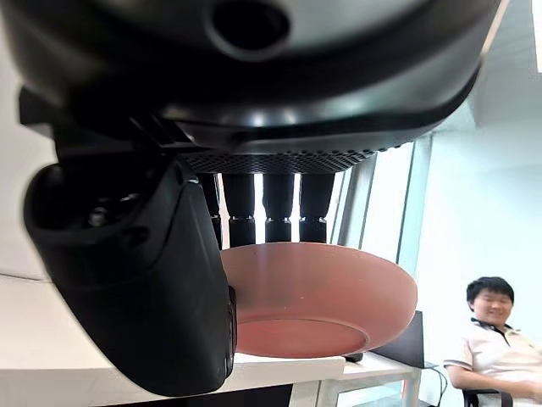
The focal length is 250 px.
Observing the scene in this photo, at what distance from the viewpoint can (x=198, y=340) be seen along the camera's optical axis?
0.074 meters

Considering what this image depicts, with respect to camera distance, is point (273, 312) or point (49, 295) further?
point (49, 295)

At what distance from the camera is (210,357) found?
82 mm

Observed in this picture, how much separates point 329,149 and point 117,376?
0.331 metres

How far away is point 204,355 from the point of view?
0.079m

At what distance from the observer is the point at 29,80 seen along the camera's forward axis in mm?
46

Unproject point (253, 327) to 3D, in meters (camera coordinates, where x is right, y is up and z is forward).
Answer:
(-0.010, -0.070, 0.157)

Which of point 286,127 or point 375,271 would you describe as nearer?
point 286,127

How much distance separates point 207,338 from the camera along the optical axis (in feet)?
0.259

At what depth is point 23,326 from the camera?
333 millimetres

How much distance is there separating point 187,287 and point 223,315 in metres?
0.030

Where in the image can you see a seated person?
(491, 348)

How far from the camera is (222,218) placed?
0.402 ft

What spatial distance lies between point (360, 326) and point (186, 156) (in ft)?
0.364

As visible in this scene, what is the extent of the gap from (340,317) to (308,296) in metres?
0.020

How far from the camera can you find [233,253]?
0.111 m

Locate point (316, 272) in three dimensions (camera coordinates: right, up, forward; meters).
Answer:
(0.020, -0.026, 0.110)

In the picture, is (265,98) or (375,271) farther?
(375,271)
